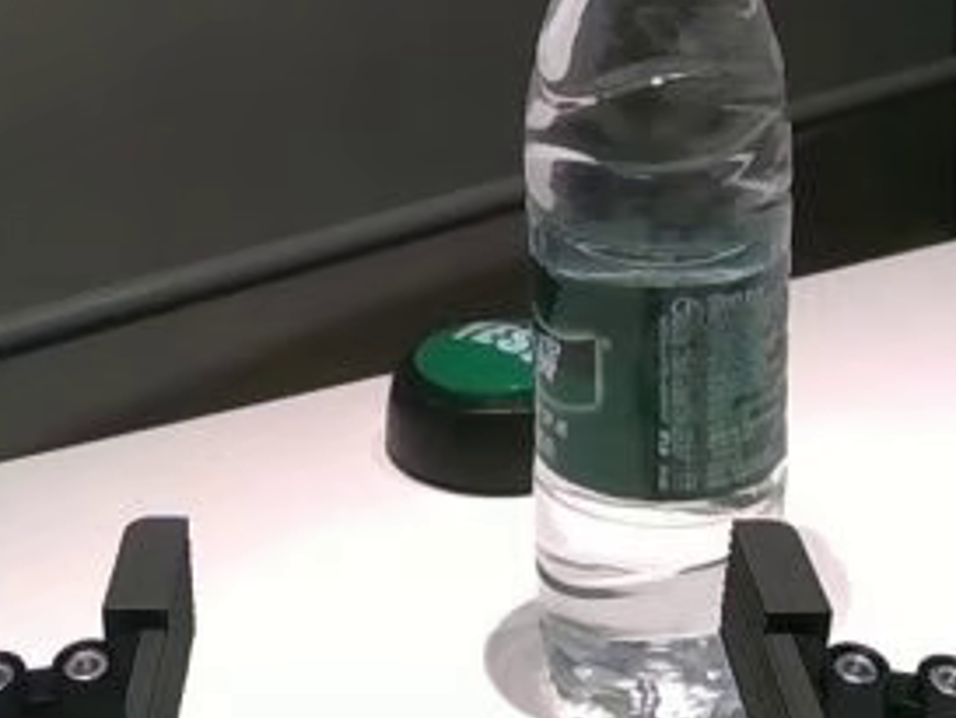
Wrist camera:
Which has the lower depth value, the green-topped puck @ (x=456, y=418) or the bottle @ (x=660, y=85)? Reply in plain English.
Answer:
Of the green-topped puck @ (x=456, y=418) and the bottle @ (x=660, y=85), the shallower in depth is the bottle.
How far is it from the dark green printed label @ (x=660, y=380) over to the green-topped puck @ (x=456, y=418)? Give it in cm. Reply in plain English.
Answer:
The green-topped puck @ (x=456, y=418) lies at a distance from the dark green printed label @ (x=660, y=380) of about 16.0 cm.
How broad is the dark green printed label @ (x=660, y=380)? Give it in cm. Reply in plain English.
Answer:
The real-world width of the dark green printed label @ (x=660, y=380) is close to 5.6 cm.
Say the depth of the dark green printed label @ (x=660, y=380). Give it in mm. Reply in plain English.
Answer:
Seen from the camera, the dark green printed label @ (x=660, y=380) lies at a depth of 307 mm.
